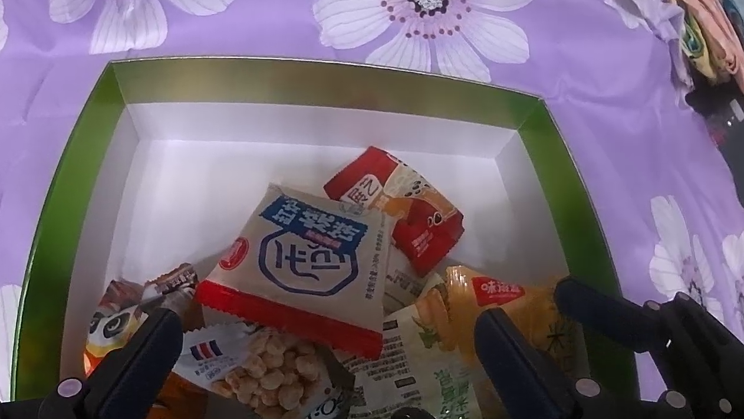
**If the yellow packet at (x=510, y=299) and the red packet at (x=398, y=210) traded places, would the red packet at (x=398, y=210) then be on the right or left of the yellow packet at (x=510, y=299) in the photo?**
Right

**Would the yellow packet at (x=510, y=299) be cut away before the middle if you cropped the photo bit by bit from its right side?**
Yes

